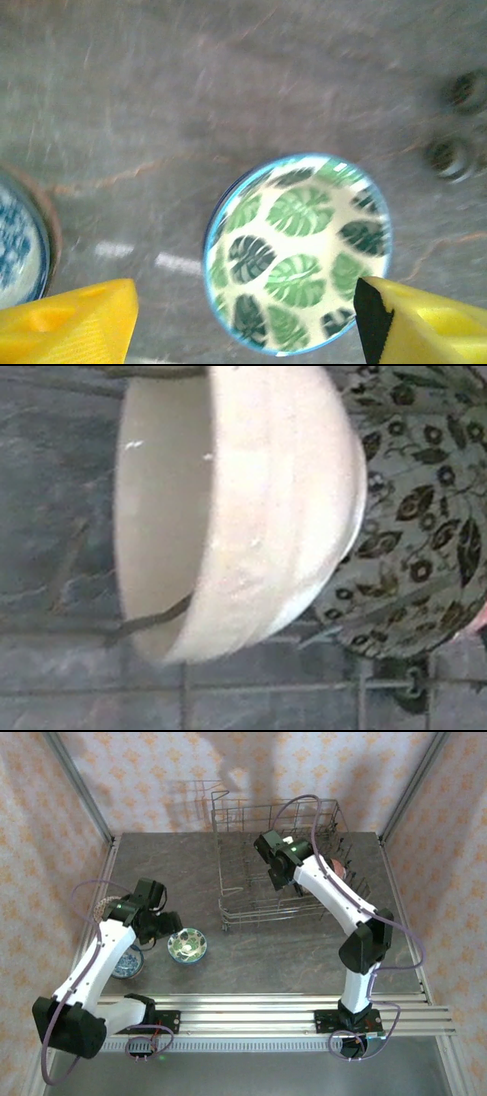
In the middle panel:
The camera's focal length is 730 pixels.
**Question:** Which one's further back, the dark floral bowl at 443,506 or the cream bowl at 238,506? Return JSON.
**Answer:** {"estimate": "dark floral bowl"}

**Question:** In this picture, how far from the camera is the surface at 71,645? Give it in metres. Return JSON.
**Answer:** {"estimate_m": 0.303}

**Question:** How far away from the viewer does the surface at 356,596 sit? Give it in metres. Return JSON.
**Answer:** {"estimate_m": 0.317}

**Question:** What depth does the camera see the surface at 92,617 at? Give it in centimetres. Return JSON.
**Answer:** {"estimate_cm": 30.8}

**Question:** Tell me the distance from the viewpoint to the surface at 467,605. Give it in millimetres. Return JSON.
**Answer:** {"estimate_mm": 290}

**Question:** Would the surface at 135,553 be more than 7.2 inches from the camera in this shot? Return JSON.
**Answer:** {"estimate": true}

